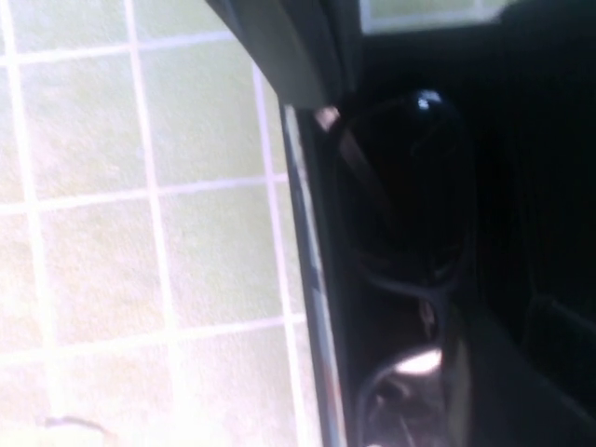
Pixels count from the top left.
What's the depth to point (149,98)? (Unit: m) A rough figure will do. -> 0.19 m
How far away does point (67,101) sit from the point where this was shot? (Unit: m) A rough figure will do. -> 0.18 m
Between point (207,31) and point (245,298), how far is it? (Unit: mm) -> 90 mm
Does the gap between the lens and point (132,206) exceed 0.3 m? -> No
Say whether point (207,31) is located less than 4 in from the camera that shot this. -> No
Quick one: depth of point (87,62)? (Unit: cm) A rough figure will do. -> 19 cm
